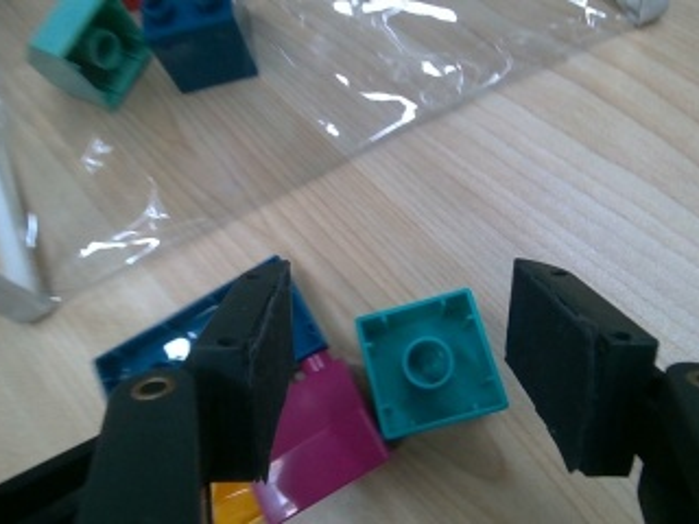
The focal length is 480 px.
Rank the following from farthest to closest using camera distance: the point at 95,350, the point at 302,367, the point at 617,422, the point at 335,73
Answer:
the point at 335,73 > the point at 95,350 > the point at 302,367 > the point at 617,422

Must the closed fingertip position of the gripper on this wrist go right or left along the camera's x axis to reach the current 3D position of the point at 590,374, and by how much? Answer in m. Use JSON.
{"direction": "right", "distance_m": 0.025}

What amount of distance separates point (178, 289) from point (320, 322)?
0.165 ft

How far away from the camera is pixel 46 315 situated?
0.539 feet

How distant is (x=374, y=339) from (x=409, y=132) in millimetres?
78

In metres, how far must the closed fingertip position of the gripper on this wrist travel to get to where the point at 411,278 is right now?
0.04

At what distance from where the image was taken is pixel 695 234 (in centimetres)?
14.2

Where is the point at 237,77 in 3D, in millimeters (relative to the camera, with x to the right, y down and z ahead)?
(-43, -70, 181)

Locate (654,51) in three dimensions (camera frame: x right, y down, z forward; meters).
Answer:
(0.107, -0.074, 0.163)

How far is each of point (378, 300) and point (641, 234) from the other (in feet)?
0.28

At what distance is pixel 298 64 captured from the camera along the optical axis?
0.598 ft

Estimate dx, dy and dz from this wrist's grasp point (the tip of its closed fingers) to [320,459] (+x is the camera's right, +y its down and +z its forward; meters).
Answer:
(-0.019, 0.043, 0.008)

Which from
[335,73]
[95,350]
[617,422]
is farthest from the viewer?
[335,73]

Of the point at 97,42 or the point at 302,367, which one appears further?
the point at 97,42

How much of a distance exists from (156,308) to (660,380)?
5.64 inches

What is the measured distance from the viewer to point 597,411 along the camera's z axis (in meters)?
0.07

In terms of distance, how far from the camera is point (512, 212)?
0.500 feet

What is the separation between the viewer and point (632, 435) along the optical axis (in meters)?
0.07

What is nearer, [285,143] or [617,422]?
[617,422]

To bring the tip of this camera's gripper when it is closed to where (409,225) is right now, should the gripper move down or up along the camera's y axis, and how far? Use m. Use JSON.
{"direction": "up", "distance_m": 0.018}

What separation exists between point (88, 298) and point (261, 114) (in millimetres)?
89

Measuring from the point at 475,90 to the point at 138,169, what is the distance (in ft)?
0.41

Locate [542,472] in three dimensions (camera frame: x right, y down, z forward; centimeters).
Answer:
(5.3, 5.8, 12.8)

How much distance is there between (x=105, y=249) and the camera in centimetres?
16.9

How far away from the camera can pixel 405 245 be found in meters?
0.15

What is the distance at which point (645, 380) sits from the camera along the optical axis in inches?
2.68

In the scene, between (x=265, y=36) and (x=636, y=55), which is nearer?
(x=636, y=55)
